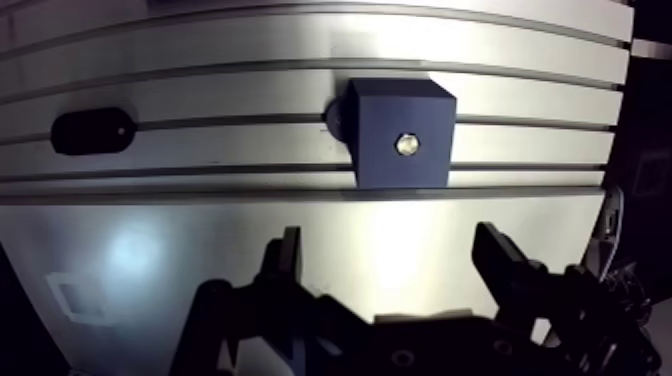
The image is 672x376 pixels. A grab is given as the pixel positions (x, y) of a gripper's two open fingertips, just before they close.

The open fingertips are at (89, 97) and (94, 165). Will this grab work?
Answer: Yes

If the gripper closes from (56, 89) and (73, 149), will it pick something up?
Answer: No

